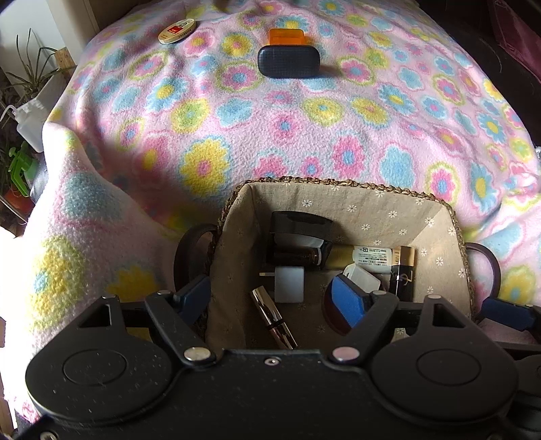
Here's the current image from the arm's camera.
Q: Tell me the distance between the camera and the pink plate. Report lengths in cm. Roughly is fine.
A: Not in view
Q: Of point (171, 247) and point (164, 316), which has the smaller depth?
A: point (164, 316)
Q: Give me the depth of the orange box. Report lengths in cm. Roughly is fine.
A: 33
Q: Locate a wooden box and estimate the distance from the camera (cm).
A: Not in this picture
